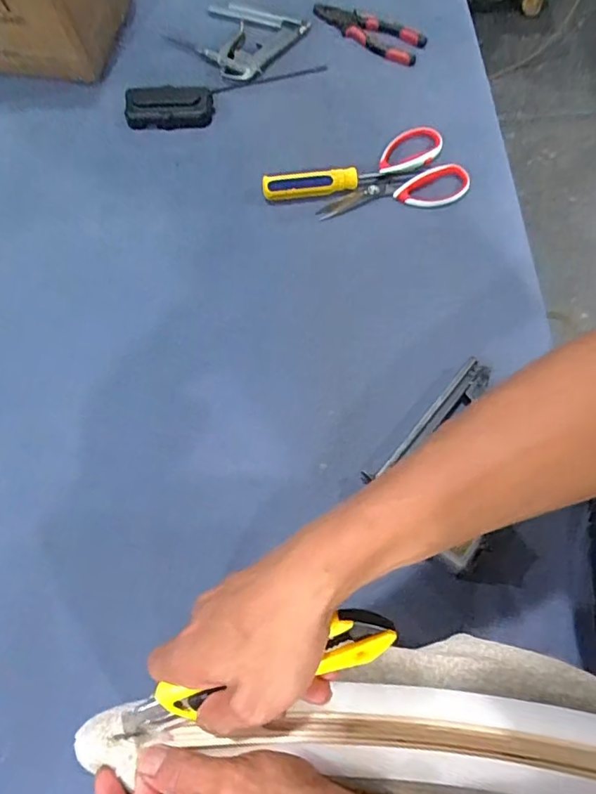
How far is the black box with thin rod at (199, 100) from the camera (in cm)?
67.0
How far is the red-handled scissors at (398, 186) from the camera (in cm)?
64.5
